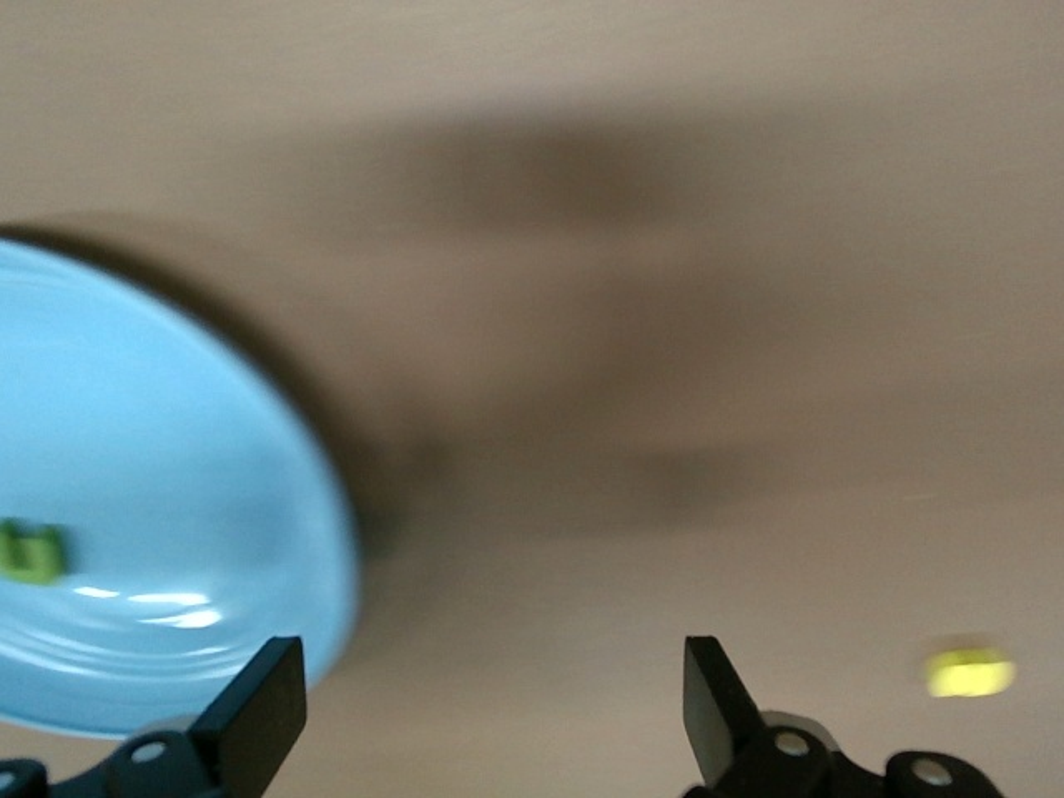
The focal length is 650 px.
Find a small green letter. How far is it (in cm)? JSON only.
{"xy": [29, 549], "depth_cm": 22.5}
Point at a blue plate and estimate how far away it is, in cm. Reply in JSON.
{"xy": [150, 497], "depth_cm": 21.9}
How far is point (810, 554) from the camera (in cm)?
23.6
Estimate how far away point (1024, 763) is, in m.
0.292
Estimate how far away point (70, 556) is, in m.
0.231
